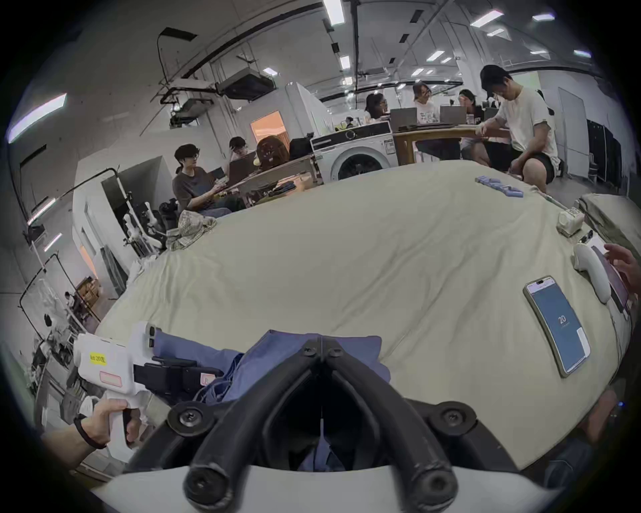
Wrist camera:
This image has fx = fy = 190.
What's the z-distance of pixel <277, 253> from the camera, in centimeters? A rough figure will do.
47 cm
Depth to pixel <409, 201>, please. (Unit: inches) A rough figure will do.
19 in
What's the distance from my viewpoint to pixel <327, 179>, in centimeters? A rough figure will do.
137 cm
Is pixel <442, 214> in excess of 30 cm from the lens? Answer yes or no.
yes
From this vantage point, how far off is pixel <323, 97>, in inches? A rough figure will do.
223 in
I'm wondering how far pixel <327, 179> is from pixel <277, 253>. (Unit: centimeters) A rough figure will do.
108 cm
